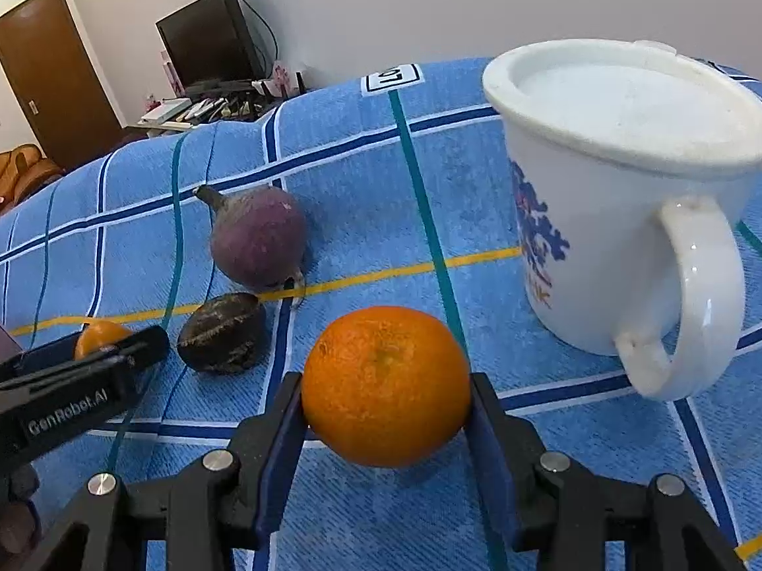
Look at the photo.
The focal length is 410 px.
For the orange located at (x=386, y=386), the stationary target, which direction must the blue checked towel located at (x=664, y=450) be moved horizontally in the image?
=> Left.
Is the orange located at (x=386, y=386) too wide to grasp if the fingers open to 0.026m?
=> Yes.
To bring the white lidded mug to the orange located at (x=386, y=386), is the motion to the right or to the left in the image?
=> Left.
Should the white lidded mug go down or up in the frame in order to reach the orange located at (x=386, y=386)?
=> Down.
In the image, should the blue checked towel located at (x=664, y=450) move up or down to reach the white lidded mug?
=> Up.
